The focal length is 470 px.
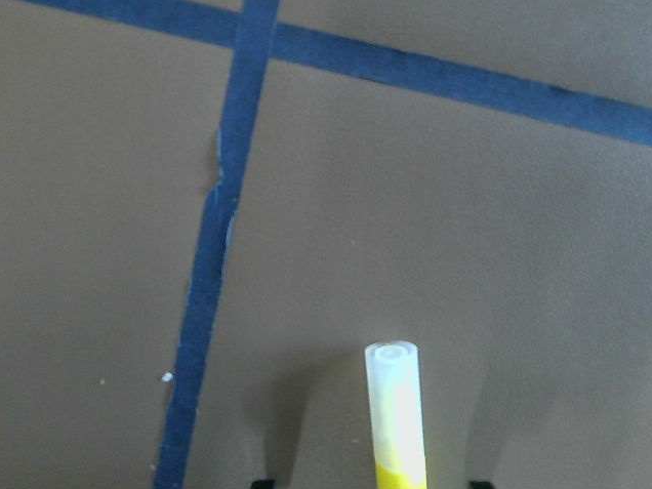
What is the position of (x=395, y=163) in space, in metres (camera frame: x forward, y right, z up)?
(0.140, 0.020, 0.024)

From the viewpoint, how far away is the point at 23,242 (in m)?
0.15

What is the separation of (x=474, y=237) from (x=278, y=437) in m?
0.09

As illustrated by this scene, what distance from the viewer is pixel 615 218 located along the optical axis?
141 millimetres

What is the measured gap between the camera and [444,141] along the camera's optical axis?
0.455 ft

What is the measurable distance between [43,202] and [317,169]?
0.08 m

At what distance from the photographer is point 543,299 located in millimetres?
146

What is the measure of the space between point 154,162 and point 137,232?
2.2cm

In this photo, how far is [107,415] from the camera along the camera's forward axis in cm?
15.6

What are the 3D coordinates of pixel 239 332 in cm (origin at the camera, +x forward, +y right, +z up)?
(15.0, -2.7, -2.8)

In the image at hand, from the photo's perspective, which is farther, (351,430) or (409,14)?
(351,430)

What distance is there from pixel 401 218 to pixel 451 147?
0.03 meters

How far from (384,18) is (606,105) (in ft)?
0.23

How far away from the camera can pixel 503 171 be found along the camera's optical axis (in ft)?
0.46

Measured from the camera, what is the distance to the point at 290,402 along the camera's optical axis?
15.3cm

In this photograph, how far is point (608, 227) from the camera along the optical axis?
0.14m

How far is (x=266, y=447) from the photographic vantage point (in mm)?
156

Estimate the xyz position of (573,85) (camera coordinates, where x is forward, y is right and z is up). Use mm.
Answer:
(136, 71, 46)

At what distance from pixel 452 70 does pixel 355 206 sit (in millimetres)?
48
